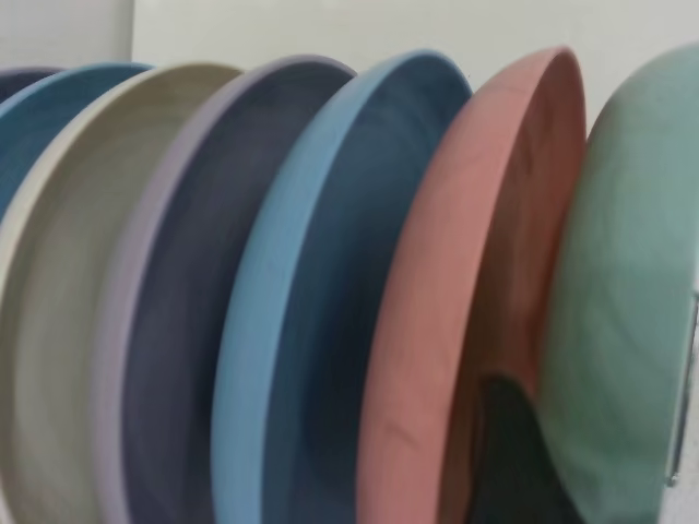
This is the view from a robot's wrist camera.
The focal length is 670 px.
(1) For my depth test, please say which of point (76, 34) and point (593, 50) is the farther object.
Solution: Point (76, 34) is farther.
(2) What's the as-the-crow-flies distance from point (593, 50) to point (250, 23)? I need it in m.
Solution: roughly 0.192 m
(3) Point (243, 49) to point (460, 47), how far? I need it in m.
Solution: About 0.130 m apart.
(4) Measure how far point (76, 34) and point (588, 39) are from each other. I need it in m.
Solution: They're about 0.315 m apart.
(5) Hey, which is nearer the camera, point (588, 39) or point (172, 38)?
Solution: Point (588, 39), by the look of it.
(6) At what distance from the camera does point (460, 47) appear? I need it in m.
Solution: It's about 0.345 m away.
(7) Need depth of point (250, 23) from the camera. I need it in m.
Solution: Looks like 0.392 m.
